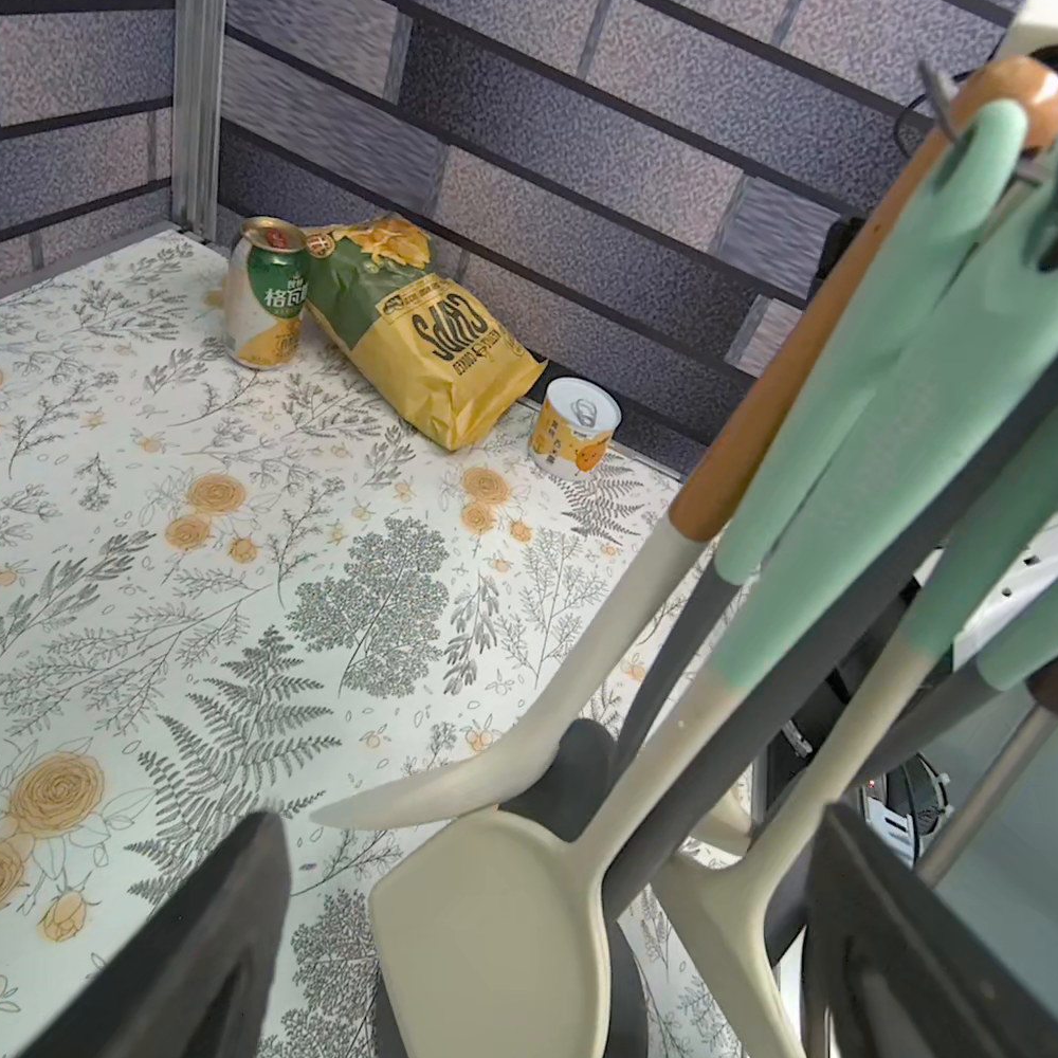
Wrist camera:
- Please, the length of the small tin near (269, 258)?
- 0.12 m.
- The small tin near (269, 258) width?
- 0.07 m.
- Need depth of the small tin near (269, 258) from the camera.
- 0.60 m.
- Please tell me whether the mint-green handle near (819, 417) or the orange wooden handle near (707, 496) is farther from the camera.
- The orange wooden handle.
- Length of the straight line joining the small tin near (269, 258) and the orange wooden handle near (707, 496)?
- 0.52 m.
